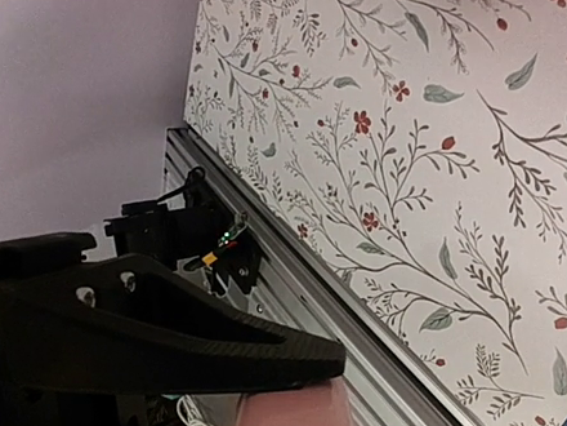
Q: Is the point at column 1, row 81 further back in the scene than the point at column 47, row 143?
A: nope
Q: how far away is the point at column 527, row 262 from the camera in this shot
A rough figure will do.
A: 23 cm
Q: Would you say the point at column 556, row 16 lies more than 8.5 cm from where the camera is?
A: yep
